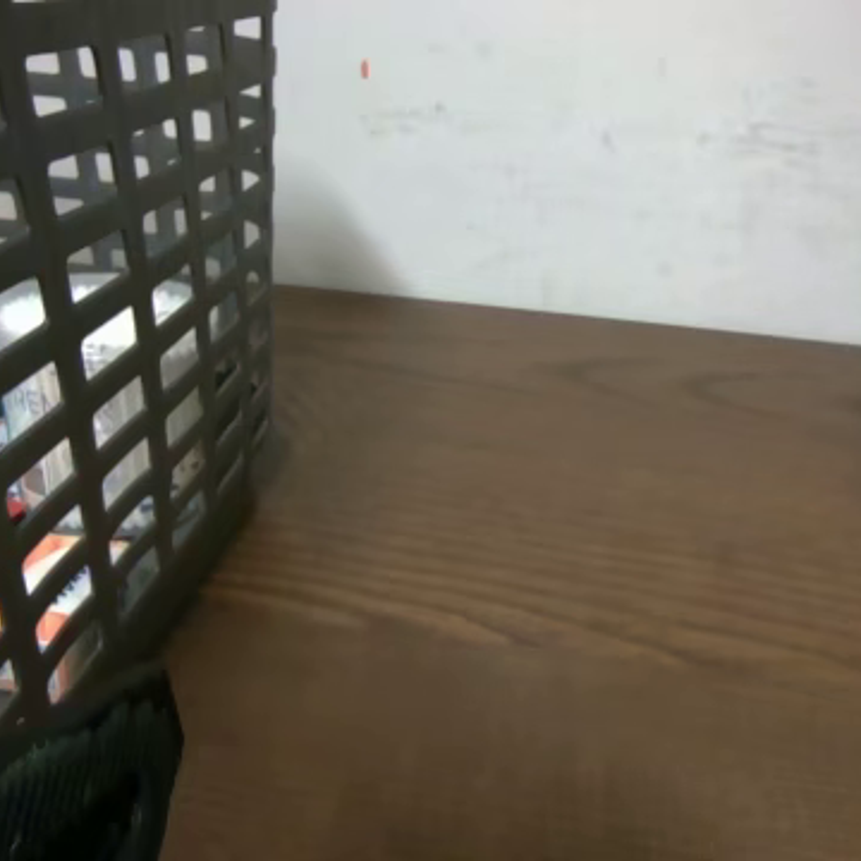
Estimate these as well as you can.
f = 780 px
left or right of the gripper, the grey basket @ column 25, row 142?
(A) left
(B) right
A
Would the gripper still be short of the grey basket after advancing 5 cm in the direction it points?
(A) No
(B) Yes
B
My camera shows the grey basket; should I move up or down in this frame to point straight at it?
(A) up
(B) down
A
